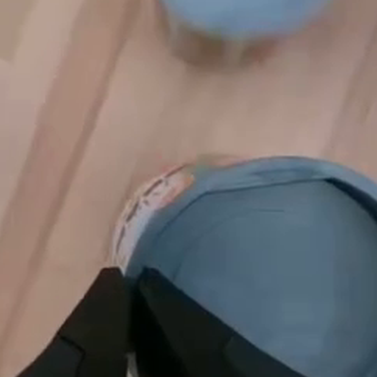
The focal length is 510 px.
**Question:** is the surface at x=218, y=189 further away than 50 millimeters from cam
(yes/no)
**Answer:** Yes.

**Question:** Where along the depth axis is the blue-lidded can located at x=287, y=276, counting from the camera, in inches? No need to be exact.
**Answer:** The blue-lidded can located at x=287, y=276 sits about 5 inches away.

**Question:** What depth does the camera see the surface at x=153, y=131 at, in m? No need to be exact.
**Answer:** Approximately 0.23 meters.

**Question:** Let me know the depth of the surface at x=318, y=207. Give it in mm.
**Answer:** 129 millimeters.

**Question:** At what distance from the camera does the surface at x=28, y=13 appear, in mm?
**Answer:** Somewhere near 223 millimeters.

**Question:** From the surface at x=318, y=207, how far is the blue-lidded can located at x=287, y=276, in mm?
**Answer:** My estimate is 18 millimeters.

